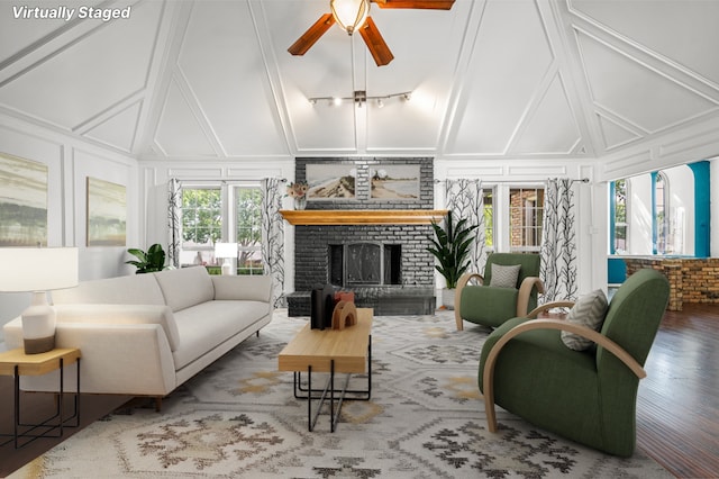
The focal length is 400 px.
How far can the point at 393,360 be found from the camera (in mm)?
3418

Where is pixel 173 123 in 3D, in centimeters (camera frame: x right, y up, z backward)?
(-273, 171, -590)

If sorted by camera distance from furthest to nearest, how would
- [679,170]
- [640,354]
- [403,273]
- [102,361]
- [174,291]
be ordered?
[679,170] → [403,273] → [174,291] → [102,361] → [640,354]

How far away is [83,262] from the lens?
5219 millimetres

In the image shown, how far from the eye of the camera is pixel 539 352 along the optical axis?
2.04 metres

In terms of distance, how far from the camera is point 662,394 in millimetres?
2662

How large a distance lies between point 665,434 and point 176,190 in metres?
6.52

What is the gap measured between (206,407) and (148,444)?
47 cm

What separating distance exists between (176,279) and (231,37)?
9.62 ft

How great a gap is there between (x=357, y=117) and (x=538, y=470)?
493 cm

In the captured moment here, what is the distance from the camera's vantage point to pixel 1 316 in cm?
400

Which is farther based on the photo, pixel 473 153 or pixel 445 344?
pixel 473 153

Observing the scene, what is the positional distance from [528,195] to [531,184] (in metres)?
0.19

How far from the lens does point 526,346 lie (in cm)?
210

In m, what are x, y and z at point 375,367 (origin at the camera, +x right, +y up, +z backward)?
(0.13, -1.03, -3.24)

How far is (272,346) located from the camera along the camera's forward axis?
12.8ft

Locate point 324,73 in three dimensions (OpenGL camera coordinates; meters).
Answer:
(-0.46, 2.14, -5.18)

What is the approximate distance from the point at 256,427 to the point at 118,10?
4.21 m

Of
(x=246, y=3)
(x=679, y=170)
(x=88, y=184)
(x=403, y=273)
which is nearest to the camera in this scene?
(x=246, y=3)

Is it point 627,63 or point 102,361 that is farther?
point 627,63

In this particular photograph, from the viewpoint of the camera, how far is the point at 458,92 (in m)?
5.40

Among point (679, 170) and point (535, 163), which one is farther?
point (679, 170)

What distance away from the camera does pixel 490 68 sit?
511cm
